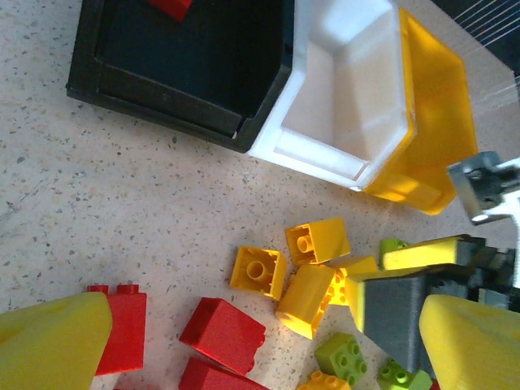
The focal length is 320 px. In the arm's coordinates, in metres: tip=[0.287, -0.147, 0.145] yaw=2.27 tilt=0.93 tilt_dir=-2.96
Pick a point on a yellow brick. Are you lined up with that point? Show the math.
Yellow brick: pixel (258, 271)
Where the gripper would land if lowered straight down: (148, 299)
Error right in the picture ≈ 0.072 m
Error up in the picture ≈ 0.020 m
Picture right, in the arm's axes = (cos(yaw), sin(yaw)) = (cos(2.27), sin(2.27)) = (-0.644, 0.765)
Picture up, in the arm's axes = (-sin(yaw), cos(yaw)) = (-0.765, -0.644)
Move = error right × picture right + error up × picture up = 0.072 × (-0.644, 0.765) + 0.020 × (-0.765, -0.644) = (-0.062, 0.042) m
Target = tip + move = (0.287, -0.147) + (-0.062, 0.042) = (0.225, -0.105) m
Distance to move = √((-0.062)² + 0.042²) = 0.075 m
Lined up (within 0.02 m)? 0.075 ≥ 0.02, so no
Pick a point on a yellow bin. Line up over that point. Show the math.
Yellow bin: pixel (439, 140)
Where the gripper would land if lowered straight down: (148, 299)
Error right in the picture ≈ 0.291 m
Error up in the picture ≈ 0.173 m
Picture right, in the arm's axes = (cos(yaw), sin(yaw)) = (cos(2.27), sin(2.27)) = (-0.644, 0.765)
Picture up, in the arm's axes = (-sin(yaw), cos(yaw)) = (-0.765, -0.644)
Move = error right × picture right + error up × picture up = 0.291 × (-0.644, 0.765) + 0.173 × (-0.765, -0.644) = (-0.320, 0.111) m
Target = tip + move = (0.287, -0.147) + (-0.320, 0.111) = (-0.033, -0.036) m
Distance to move = √((-0.320)² + 0.111²) = 0.339 m
Lined up already (within 0.02 m)? 0.339 ≥ 0.02, so no
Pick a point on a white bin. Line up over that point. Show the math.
White bin: pixel (336, 123)
Where the gripper would land if lowered straight down: (148, 299)
Error right in the picture ≈ 0.169 m
Error up in the picture ≈ 0.174 m
Picture right, in the arm's axes = (cos(yaw), sin(yaw)) = (cos(2.27), sin(2.27)) = (-0.644, 0.765)
Picture up, in the arm's axes = (-sin(yaw), cos(yaw)) = (-0.765, -0.644)
Move = error right × picture right + error up × picture up = 0.169 × (-0.644, 0.765) + 0.174 × (-0.765, -0.644) = (-0.242, 0.017) m
Target = tip + move = (0.287, -0.147) + (-0.242, 0.017) = (0.045, -0.130) m
Distance to move = √((-0.242)² + 0.017²) = 0.243 m
Lined up already (within 0.02 m)? 0.243 ≥ 0.02, so no
